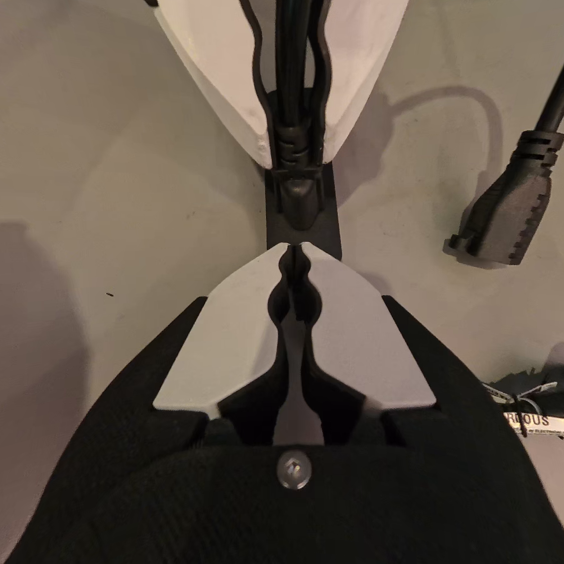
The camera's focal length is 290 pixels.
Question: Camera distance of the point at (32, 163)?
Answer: The depth of the point at (32, 163) is 20.2 centimetres.

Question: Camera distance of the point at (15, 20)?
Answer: The depth of the point at (15, 20) is 24.0 centimetres.

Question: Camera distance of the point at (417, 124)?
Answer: The depth of the point at (417, 124) is 18.3 centimetres.

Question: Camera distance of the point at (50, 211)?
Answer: The depth of the point at (50, 211) is 19.1 centimetres.

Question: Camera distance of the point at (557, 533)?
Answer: The depth of the point at (557, 533) is 4.5 centimetres.

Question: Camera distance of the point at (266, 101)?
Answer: The depth of the point at (266, 101) is 9.5 centimetres.

